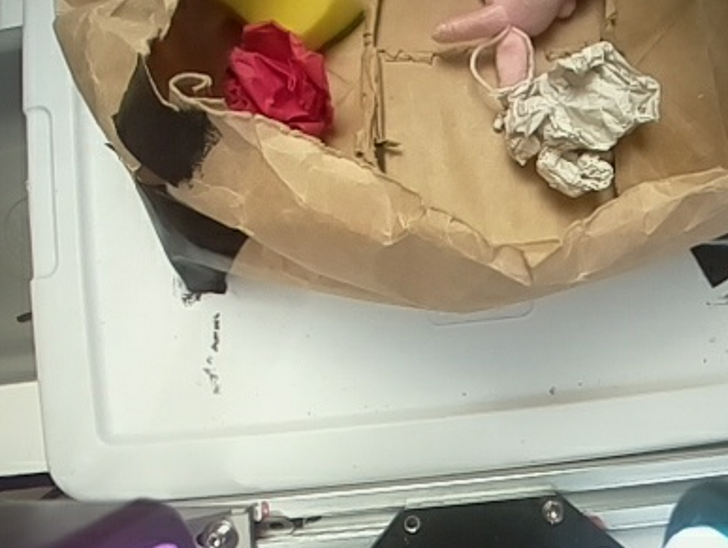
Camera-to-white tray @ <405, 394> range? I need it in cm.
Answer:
I'd estimate 27.7 cm.
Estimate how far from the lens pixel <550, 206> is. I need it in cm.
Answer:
I'd say 27.3 cm.
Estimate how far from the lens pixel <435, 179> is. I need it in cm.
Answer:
Roughly 28.1 cm.
